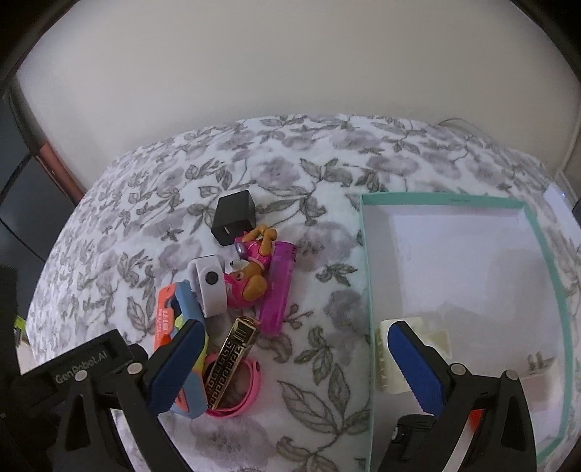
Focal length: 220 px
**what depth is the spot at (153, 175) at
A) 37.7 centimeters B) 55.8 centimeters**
A

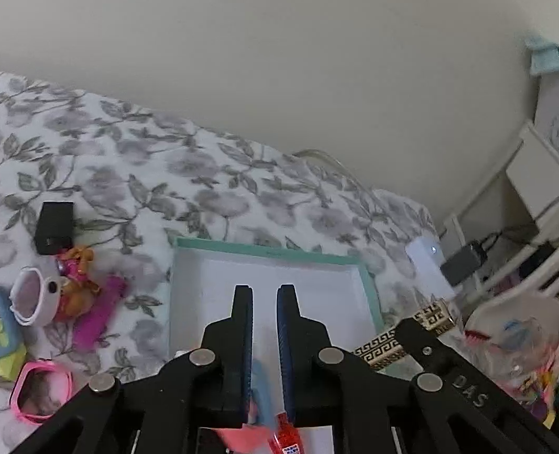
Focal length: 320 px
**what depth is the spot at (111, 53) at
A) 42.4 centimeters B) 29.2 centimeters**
A

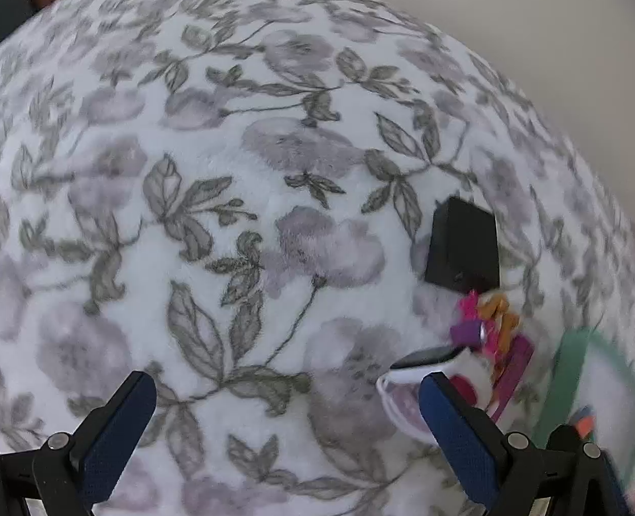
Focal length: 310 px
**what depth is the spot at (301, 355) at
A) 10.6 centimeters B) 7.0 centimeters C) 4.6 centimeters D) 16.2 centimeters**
D

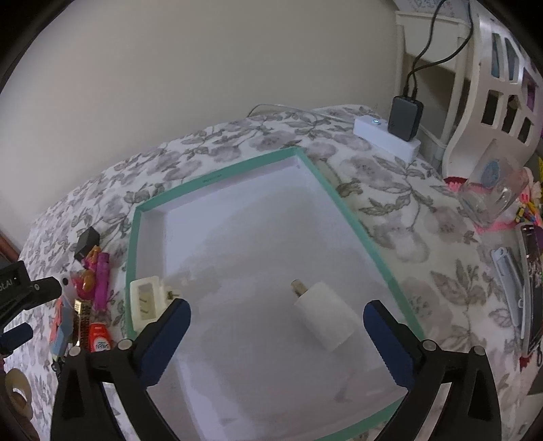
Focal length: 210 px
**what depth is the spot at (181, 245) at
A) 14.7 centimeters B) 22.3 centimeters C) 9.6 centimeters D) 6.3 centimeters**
B

